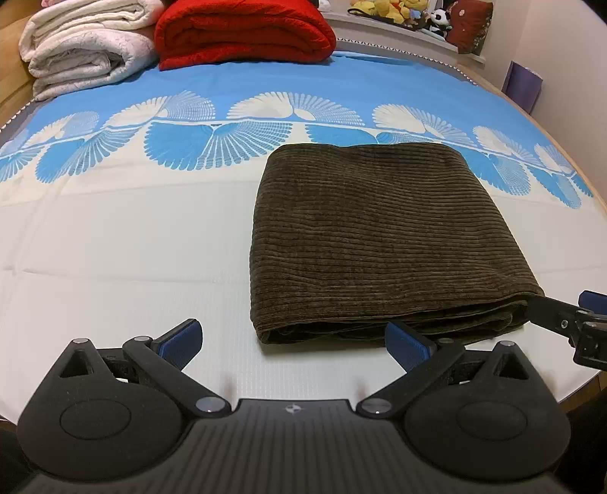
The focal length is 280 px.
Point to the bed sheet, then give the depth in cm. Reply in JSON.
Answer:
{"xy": [113, 247], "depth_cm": 30.5}

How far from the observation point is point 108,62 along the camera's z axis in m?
0.620

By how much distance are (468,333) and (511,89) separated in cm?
157.4

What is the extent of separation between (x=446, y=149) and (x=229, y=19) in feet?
2.415

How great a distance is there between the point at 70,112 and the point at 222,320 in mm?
828

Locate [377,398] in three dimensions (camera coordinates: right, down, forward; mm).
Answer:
(21, 36, 63)

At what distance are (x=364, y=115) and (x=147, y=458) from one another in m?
0.671

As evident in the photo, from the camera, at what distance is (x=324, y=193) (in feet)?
1.015

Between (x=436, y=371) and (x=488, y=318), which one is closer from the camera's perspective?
(x=436, y=371)

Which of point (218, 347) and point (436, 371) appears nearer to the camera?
point (436, 371)

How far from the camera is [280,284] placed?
0.772 ft

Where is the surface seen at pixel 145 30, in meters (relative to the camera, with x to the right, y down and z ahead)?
(-0.506, -0.748, 0.629)

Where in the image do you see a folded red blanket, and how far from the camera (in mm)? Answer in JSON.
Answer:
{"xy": [242, 34], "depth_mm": 686}

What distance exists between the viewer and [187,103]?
1.829 feet

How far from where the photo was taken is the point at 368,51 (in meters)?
1.048

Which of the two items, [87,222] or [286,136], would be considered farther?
[286,136]

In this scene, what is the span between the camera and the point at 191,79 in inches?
25.88

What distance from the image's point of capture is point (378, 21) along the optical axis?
3.545ft

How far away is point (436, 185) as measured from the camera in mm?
346
